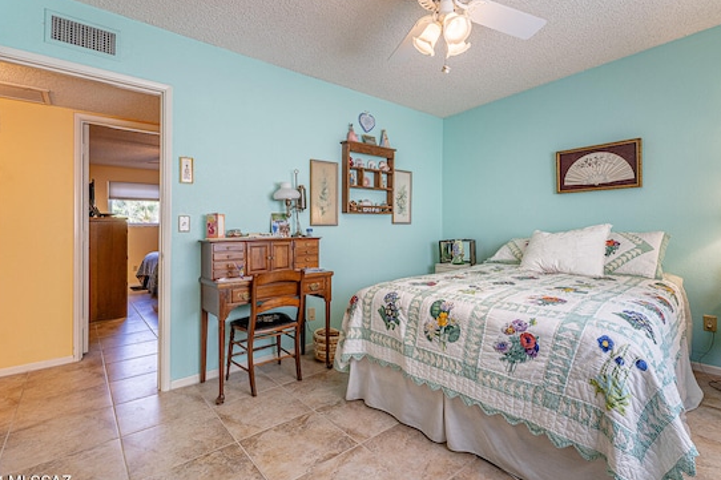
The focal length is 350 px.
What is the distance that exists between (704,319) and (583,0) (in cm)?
244

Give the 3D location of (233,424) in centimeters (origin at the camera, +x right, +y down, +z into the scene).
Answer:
(-72, 106, 212)

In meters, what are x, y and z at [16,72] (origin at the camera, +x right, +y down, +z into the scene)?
(-2.40, -1.18, 2.54)

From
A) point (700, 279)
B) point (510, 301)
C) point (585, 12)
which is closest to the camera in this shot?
point (510, 301)

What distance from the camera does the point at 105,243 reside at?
447 cm

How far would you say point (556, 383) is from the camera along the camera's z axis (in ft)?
4.59

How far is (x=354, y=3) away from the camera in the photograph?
2103 millimetres

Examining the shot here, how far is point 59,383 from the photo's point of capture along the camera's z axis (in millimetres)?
2742

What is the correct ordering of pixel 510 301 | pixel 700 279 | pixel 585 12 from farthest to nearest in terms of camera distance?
pixel 700 279, pixel 585 12, pixel 510 301

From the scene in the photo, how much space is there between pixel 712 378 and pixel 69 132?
5.46m

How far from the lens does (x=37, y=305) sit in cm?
306

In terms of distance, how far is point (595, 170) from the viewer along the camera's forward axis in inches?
119

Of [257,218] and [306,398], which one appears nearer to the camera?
[306,398]

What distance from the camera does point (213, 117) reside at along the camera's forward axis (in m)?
2.71

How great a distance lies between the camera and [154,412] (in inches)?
90.2

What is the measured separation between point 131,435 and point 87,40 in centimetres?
236

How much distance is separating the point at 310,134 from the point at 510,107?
7.09ft

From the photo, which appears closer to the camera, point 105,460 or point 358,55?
point 105,460

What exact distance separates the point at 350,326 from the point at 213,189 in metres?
1.50

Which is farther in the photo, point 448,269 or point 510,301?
point 448,269

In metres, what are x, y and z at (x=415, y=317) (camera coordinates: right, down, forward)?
(0.31, 0.42, 1.96)

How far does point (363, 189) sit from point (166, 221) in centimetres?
183

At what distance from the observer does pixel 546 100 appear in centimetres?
333
